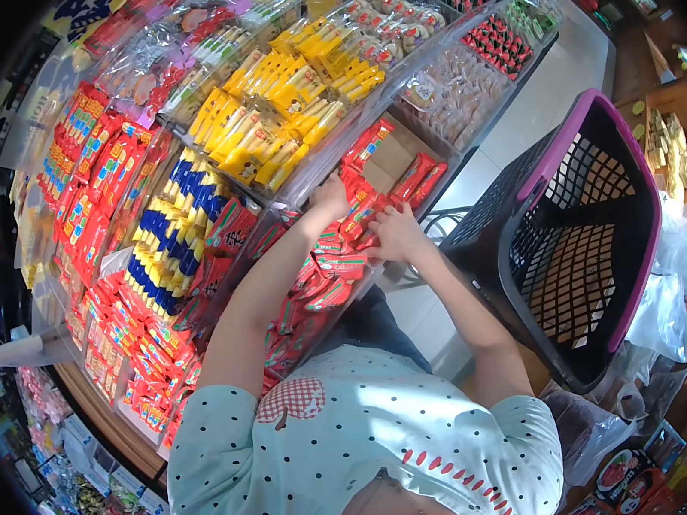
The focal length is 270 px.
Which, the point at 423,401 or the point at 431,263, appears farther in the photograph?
the point at 431,263

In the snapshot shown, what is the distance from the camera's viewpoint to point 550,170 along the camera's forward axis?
26.8 centimetres

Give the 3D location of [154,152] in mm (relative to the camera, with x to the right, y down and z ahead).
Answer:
(-310, -172, 325)

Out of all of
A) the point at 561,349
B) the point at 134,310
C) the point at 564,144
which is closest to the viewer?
the point at 564,144

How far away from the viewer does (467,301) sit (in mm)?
354

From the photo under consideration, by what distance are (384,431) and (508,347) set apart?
0.228 m

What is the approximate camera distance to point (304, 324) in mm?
487

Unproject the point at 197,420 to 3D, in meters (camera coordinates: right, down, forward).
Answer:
(-0.133, 0.142, 0.176)

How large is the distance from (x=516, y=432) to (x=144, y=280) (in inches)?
23.22

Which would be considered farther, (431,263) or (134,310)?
(134,310)

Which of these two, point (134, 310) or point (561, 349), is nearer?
point (561, 349)

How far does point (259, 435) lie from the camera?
0.179 meters

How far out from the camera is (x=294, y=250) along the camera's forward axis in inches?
14.27

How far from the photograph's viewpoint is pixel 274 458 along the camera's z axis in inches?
6.27

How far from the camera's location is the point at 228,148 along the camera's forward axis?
33.3cm

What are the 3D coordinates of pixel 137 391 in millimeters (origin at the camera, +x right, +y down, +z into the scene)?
(-690, 422, 585)

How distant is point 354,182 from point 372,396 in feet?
1.365

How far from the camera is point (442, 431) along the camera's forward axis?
0.641 ft

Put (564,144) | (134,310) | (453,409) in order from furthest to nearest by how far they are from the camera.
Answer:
(134,310), (564,144), (453,409)

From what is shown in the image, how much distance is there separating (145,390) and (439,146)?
3.596ft

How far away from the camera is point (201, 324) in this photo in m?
0.410

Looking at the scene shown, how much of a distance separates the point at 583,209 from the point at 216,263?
0.982 m

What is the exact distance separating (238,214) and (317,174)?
0.684ft
